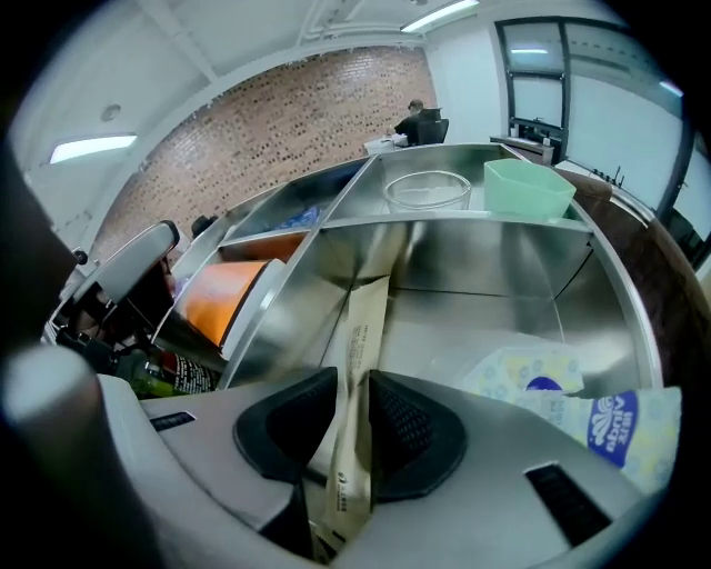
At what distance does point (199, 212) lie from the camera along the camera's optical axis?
2.565 metres

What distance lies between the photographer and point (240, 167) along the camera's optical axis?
240.5 centimetres

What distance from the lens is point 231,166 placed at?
2.322 m

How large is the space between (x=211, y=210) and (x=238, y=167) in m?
1.021

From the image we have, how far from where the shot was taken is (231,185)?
2.540 metres

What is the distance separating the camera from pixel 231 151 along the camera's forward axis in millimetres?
2160

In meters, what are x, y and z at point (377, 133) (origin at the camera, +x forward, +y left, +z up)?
(2.781, -0.583, 3.266)

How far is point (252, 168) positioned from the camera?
2506mm

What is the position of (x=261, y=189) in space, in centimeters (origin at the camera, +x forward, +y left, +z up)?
(281.9, 172.9, 196.4)

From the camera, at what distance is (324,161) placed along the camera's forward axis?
288.8cm

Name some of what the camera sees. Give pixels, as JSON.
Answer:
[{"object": "blue-and-yellow tissue pack", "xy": [567, 406]}, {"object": "long tan paper packet", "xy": [359, 332]}, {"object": "green tub", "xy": [527, 186]}, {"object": "clear bowl", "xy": [428, 190]}]

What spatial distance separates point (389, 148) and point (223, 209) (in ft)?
11.222

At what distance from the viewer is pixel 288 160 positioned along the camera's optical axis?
8.685 ft

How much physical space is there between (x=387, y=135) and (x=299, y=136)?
1.852 meters
